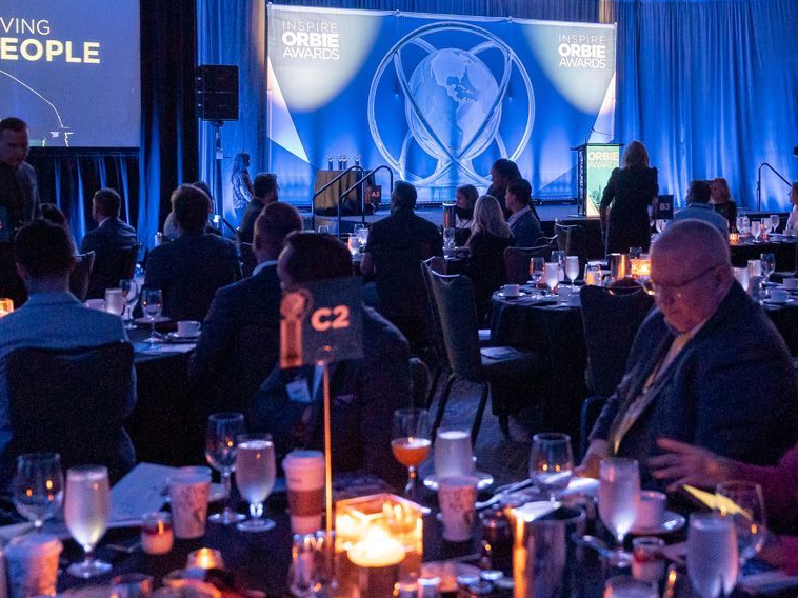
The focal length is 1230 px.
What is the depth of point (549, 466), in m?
2.660
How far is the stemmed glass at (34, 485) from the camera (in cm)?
226.8
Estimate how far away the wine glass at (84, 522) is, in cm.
226.6
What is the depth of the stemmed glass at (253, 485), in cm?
253.9
